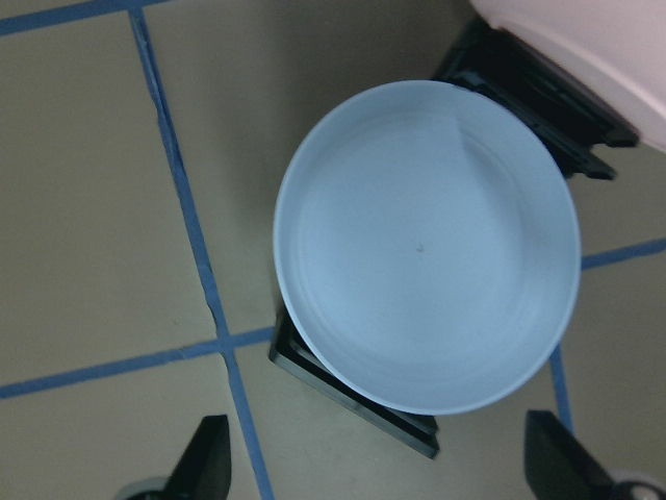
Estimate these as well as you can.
What depth would a depth sensor at the camera report for the spot at pixel column 147, row 219? A rough figure will do. Use a full sentence.
Answer:
Along the camera's viewing axis, the spot at pixel column 147, row 219 is 34 centimetres out.
Could you estimate how far the spot at pixel column 531, row 247 is from the camera? A rough figure will do. Use a full sentence.
Answer:
The spot at pixel column 531, row 247 has a depth from the camera of 32 centimetres.
For this photo, is the spot at pixel column 278, row 221 or the spot at pixel column 162, row 154 closer to the camera? Use a full sentence.
Answer:
From the camera's viewpoint, the closer of the spot at pixel column 278, row 221 and the spot at pixel column 162, row 154 is the spot at pixel column 278, row 221.
Estimate the distance that separates the spot at pixel column 387, row 431 and the spot at pixel column 7, row 453. A rough figure will do. Use a full sentence.
Answer:
The 3D distance between the spot at pixel column 387, row 431 and the spot at pixel column 7, row 453 comes to 28 centimetres.
So how far away from us is the spot at pixel column 387, row 431 in this picture? A rough figure will do. Use a full sentence.
Answer:
The spot at pixel column 387, row 431 is at a depth of 30 centimetres.
